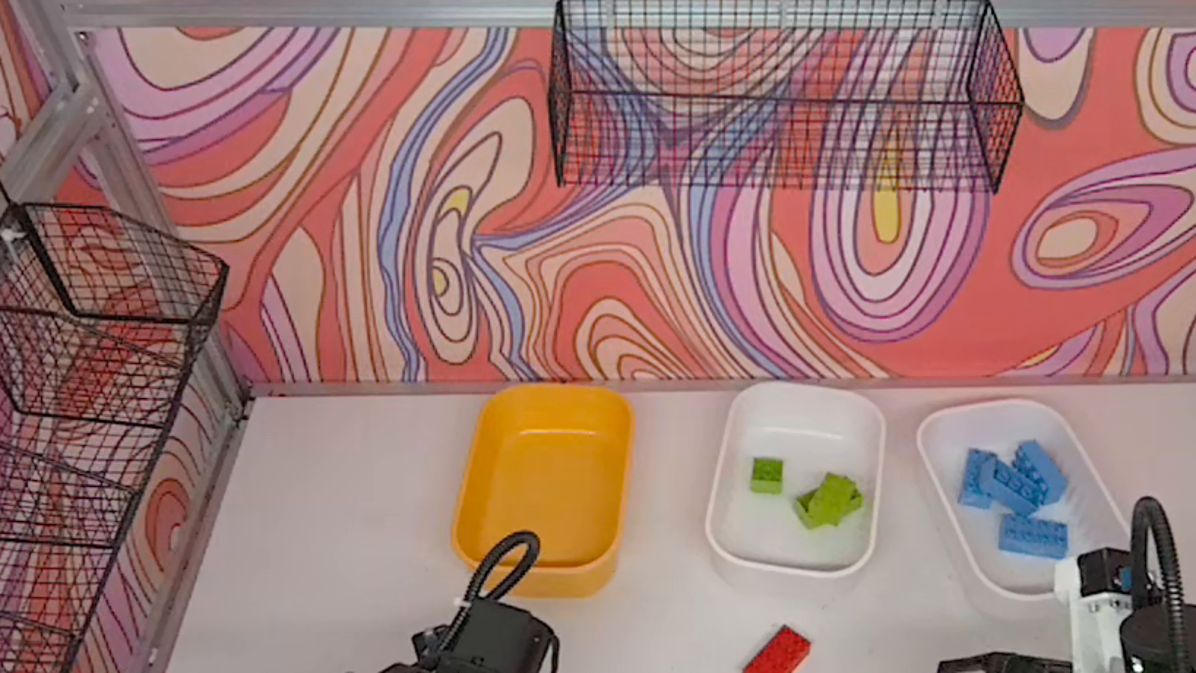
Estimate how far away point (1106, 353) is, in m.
1.278
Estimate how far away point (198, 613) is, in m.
1.062
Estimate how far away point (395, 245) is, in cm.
114.5
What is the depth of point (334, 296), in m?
1.184
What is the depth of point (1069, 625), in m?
0.709
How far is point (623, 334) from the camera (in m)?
1.238
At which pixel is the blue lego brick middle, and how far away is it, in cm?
(1028, 537), 108.5 cm
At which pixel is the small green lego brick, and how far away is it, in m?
(838, 498), 1.089 m
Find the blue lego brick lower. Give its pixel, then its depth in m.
(1025, 487), 1.116 m
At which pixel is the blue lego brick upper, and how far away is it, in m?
(984, 479), 1.114 m
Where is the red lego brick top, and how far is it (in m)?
(769, 672), 0.990 m
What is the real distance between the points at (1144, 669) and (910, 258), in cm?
66.8
